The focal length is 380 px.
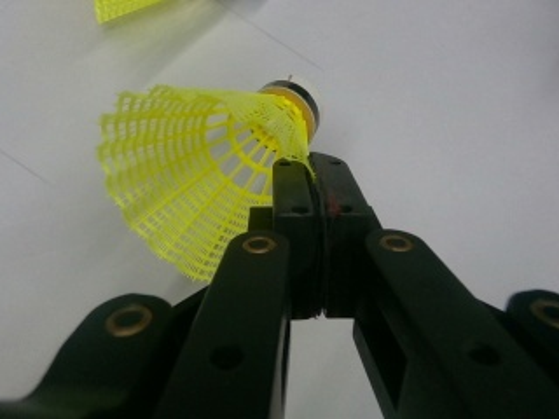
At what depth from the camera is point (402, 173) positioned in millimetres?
181

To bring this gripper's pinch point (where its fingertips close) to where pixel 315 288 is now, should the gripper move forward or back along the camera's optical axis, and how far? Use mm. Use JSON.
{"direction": "back", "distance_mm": 18}

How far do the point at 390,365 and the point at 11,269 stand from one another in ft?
0.50

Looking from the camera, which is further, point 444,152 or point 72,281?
point 444,152

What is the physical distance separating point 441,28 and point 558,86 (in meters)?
0.07

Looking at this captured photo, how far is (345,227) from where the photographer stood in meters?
0.09

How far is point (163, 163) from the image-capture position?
0.16 metres

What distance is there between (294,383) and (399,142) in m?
0.12

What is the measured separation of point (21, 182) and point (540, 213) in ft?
0.79

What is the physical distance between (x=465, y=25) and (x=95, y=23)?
193 millimetres

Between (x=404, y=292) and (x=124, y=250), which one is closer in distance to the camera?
(x=404, y=292)

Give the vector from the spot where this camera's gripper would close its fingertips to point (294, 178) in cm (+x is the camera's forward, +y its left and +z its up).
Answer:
(0.3, 0.2, 0.4)

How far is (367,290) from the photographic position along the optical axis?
0.263 ft

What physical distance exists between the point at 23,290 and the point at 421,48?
21.9cm

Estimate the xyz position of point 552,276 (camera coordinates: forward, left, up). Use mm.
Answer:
(177, -130, -32)

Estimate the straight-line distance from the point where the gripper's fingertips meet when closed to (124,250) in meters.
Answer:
0.09

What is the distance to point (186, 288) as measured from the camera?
0.16m

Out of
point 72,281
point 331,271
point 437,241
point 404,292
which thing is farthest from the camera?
point 437,241

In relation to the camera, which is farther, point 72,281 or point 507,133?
point 507,133

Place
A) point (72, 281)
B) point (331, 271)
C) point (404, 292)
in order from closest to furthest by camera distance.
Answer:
point (404, 292)
point (331, 271)
point (72, 281)

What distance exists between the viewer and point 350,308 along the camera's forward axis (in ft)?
0.29

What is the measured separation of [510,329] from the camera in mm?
61

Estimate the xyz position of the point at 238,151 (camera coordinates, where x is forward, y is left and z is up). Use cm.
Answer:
(17.6, 1.9, 2.7)

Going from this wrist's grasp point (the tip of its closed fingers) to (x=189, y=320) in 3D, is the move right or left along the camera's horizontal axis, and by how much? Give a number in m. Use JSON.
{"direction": "left", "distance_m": 0.024}

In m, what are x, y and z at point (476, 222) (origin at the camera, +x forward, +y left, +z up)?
(0.179, -0.094, -0.006)

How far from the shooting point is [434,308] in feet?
0.20

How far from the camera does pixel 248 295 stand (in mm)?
65
